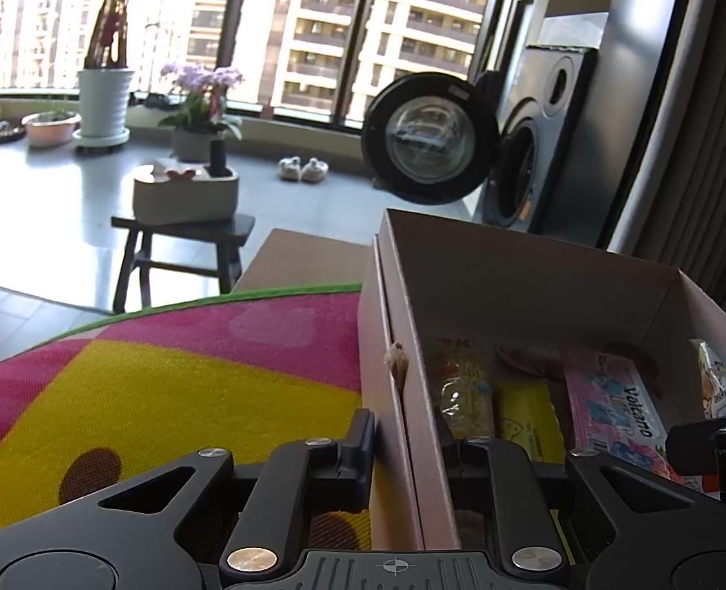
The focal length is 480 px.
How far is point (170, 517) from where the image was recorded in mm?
67

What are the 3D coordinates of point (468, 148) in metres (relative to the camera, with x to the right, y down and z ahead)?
(0.386, -0.543, 1.699)

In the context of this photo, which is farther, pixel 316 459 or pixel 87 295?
pixel 87 295

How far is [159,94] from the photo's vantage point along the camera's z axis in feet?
7.619

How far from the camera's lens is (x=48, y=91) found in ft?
7.728

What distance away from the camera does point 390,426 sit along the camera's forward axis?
12.6 cm

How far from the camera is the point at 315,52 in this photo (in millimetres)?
2354

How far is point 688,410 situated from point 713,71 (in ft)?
2.504

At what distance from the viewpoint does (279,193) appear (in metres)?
2.038

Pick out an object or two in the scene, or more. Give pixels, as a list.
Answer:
- box wall (386,383)

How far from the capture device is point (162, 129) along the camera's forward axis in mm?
2305

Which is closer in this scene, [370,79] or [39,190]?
[39,190]

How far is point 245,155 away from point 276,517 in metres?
2.554

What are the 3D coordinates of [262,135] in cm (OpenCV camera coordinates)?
(-54.5, -85.7, 246.2)

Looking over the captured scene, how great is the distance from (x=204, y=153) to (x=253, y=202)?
1.543ft

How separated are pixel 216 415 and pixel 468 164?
1.680 meters

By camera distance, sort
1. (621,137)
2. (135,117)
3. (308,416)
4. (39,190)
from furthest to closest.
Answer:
(135,117) > (39,190) > (621,137) > (308,416)

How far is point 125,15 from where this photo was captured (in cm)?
193.7
